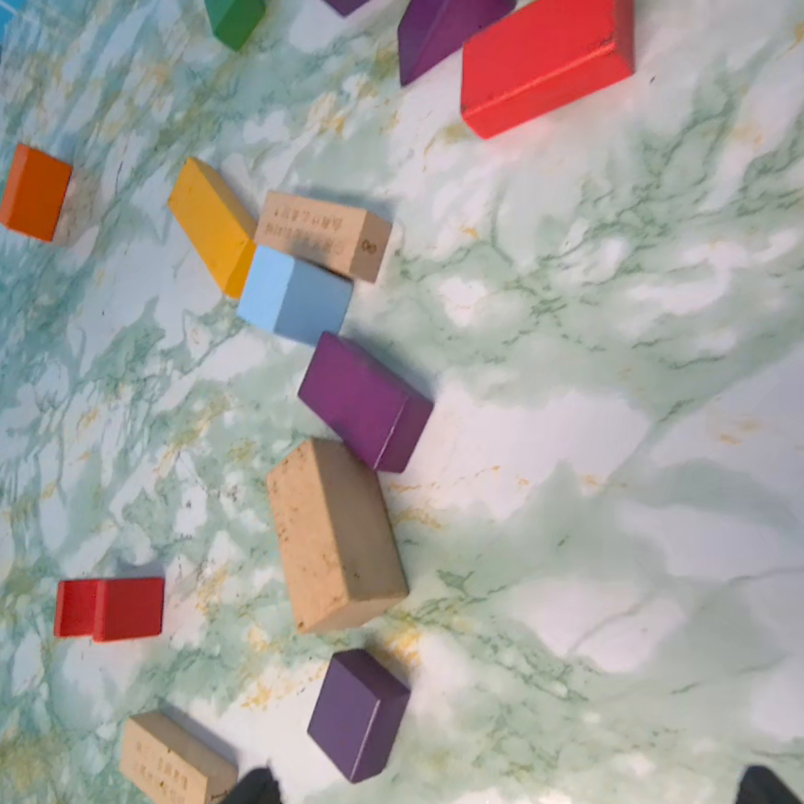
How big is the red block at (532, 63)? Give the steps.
Actual size ~ 6.1 cm
Edges: (460, 102), (633, 10)
Apparent size = sqrt((633 - 460)**2 + (102 - 10)**2) = 196 px
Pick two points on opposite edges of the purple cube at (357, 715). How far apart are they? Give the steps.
Actual size ~ 3.1 cm
Edges: (317, 701), (397, 730)
Apparent size = sqrt((397 - 317)**2 + (730 - 701)**2) = 85 px
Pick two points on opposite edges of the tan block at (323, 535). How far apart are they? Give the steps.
Actual size ~ 3.8 cm
Edges: (280, 548), (387, 518)
Apparent size = sqrt((387 - 280)**2 + (548 - 518)**2) = 111 px
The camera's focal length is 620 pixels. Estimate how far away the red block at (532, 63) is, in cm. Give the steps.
Depth = focal length * actual size / apparent size = 620 * 6.1 / 196 = 19.3 cm
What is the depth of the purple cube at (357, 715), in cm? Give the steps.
Depth = focal length * actual size / apparent size = 620 * 3.1 / 85 = 22.6 cm
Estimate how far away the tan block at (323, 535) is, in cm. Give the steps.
Depth = focal length * actual size / apparent size = 620 * 3.8 / 111 = 21.2 cm
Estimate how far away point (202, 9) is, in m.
0.371
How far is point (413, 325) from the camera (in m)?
0.238
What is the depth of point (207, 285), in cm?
32.6
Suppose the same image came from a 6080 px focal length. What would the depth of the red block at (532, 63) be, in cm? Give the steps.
Depth = focal length * actual size / apparent size = 6080 * 6.1 / 196 = 189.2 cm
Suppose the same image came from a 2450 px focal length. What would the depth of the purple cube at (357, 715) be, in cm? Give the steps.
Depth = focal length * actual size / apparent size = 2450 * 3.1 / 85 = 89.4 cm
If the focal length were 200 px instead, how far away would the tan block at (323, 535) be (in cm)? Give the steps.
Depth = focal length * actual size / apparent size = 200 * 3.8 / 111 = 6.8 cm
